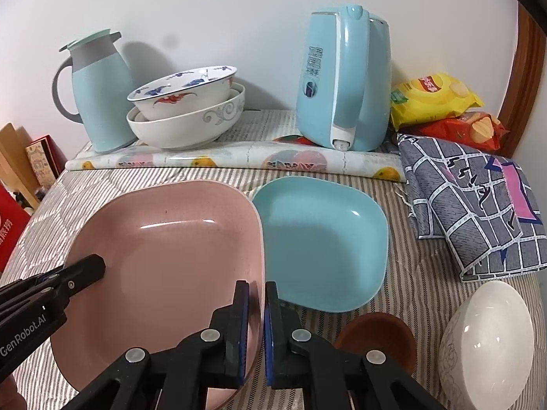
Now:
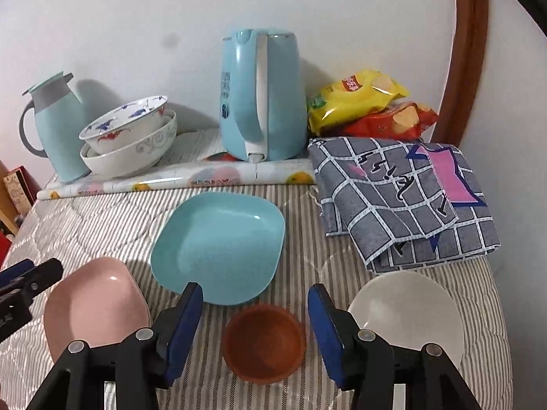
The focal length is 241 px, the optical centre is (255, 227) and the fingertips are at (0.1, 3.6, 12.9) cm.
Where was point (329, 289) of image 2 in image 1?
[423, 296]
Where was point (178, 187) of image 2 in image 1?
[250, 167]
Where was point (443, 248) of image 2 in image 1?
[509, 261]
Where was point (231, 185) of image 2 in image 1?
[313, 171]
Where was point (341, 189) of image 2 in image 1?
[440, 192]
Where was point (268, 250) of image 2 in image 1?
[371, 250]
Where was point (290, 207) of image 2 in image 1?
[379, 203]
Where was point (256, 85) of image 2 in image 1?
[366, 67]
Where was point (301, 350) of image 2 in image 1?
[411, 361]
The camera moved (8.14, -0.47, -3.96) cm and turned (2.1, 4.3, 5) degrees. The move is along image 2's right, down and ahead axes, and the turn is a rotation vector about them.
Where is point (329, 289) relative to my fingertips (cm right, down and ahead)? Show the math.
Same point in image 1: (423, 296)
Lens distortion: too large to triangulate
Depth by eye ~ 24.1 cm
Right of the camera ~ 7.8 cm
Down from the camera ~ 6.7 cm
Offset = (right, down, depth) - fingertips = (7.8, 6.7, 24.1) - (0.1, 3.6, 12.9) = (7.7, 3.1, 11.2) cm
Would closing now pinch that exact spot? no
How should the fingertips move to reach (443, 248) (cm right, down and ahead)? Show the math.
Same point in image 1: (509, 261)
Lens distortion: too large to triangulate
Depth by eye ~ 24.1 cm
Right of the camera ~ 24.3 cm
Down from the camera ~ 2.7 cm
Offset = (right, down, depth) - fingertips = (24.3, 2.7, 24.1) - (0.1, 3.6, 12.9) = (24.2, -0.9, 11.2) cm
Would closing now pinch that exact spot? no
